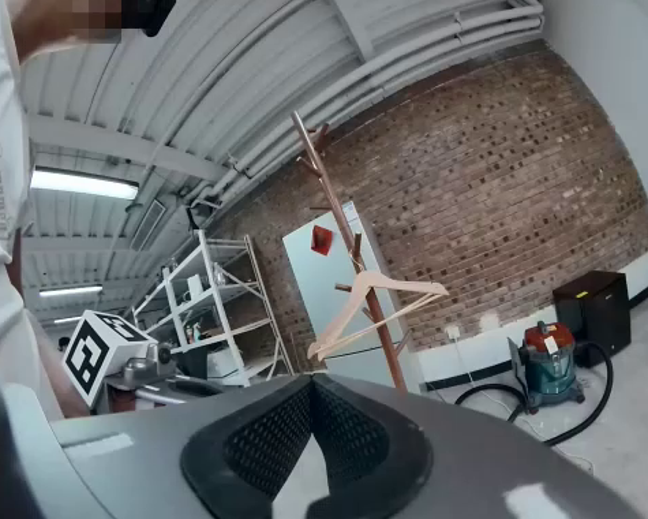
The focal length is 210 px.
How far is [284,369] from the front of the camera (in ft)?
6.830

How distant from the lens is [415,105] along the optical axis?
4.973ft

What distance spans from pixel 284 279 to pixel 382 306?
1.264m

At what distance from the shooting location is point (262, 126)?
1.910 meters

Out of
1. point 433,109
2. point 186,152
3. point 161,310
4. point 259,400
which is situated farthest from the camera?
point 161,310

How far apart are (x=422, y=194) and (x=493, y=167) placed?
24.10 inches

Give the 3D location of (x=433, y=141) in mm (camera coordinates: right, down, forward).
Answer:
(891, -967, 1472)

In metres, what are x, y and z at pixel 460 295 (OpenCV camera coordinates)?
(1.042, 0.262, 1.407)

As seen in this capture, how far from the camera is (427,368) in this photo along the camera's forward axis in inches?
57.85

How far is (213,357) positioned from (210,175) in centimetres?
193.7

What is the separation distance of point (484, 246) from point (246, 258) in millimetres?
2351

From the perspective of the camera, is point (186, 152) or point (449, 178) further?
point (186, 152)

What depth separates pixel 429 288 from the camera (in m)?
0.573

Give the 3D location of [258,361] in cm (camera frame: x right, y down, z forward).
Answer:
(-73.2, 114.2, 208.6)

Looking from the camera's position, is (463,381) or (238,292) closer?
(463,381)

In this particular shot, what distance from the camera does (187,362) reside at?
5.198 feet

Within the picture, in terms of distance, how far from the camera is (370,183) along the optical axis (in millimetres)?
1711

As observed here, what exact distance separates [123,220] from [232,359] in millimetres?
2418

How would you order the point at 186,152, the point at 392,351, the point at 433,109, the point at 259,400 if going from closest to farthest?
the point at 259,400 < the point at 392,351 < the point at 433,109 < the point at 186,152

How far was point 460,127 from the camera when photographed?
53.87 inches

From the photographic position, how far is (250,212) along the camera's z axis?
7.629 ft

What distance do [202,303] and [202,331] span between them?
0.337m

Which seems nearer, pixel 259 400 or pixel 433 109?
pixel 259 400
